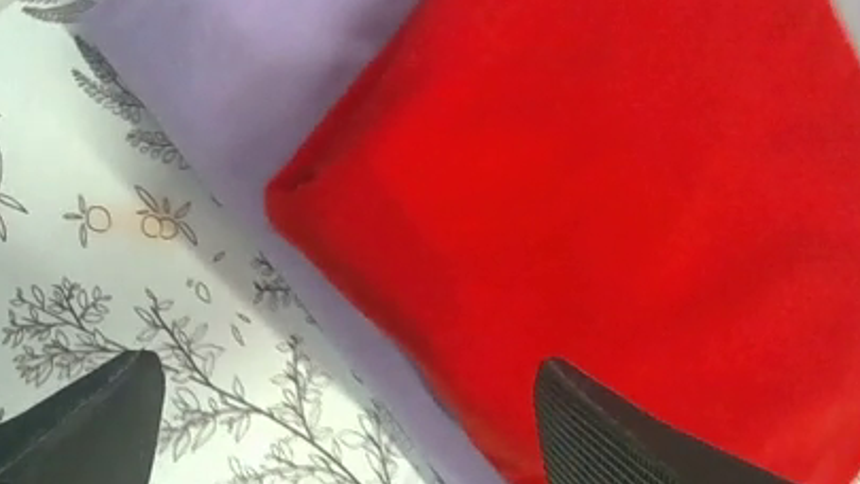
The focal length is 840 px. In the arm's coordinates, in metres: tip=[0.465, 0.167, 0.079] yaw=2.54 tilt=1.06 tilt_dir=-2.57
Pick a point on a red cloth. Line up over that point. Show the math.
Red cloth: pixel (616, 160)
Going straight down, the gripper lands at: (194, 361)
Gap right in the picture: about 0.110 m
Gap up in the picture: about 0.056 m
Picture right, in the arm's axes = (cos(yaw), sin(yaw)) = (cos(2.54), sin(2.54)) = (-0.824, 0.566)
Picture up, in the arm's axes = (-sin(yaw), cos(yaw)) = (-0.566, -0.824)
Move = gap right * picture right + gap up * picture up = 0.110 * (-0.824, 0.566) + 0.056 * (-0.566, -0.824) = (-0.122, 0.016) m
Goal = tip + move = (0.465, 0.167) + (-0.122, 0.016) = (0.343, 0.183) m
Distance to move = sqrt((-0.122)^2 + 0.016^2) = 0.123 m
Lined up before moving (within 0.02 m)? 0.123 >= 0.02, so no
